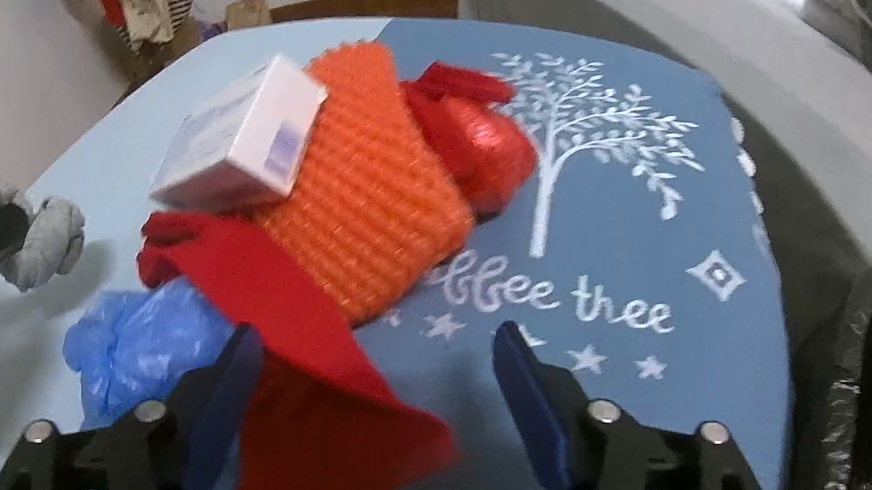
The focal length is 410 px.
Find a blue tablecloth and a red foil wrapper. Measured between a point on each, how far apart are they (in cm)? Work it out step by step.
Blue tablecloth: at (613, 258), depth ≈ 16.8 cm
Red foil wrapper: at (485, 150), depth ≈ 16.2 cm
Gap across the image ≈ 7.9 cm
Depth gap = 16.8 - 16.2 = 0.6 cm
Total distance = √(gap across the image² + depth gap²) = √(7.9² + 0.6²) = 7.9 cm
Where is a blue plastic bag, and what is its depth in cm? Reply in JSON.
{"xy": [141, 345], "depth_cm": 11.8}
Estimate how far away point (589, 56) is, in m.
0.306
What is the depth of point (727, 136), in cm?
21.8
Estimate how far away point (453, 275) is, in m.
0.175
